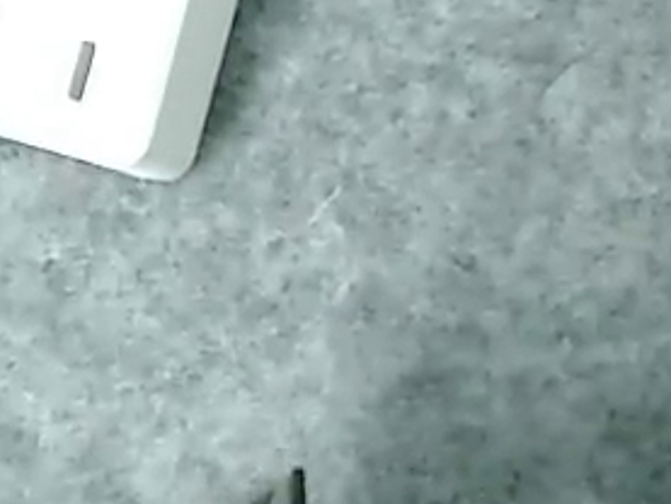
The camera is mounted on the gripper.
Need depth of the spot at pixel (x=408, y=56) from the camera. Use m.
0.15
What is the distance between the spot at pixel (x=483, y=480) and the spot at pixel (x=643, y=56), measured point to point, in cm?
6
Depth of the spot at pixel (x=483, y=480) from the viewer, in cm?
15
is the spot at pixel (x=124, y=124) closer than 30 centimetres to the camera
yes
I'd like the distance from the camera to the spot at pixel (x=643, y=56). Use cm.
14
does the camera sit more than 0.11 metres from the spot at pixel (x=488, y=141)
yes
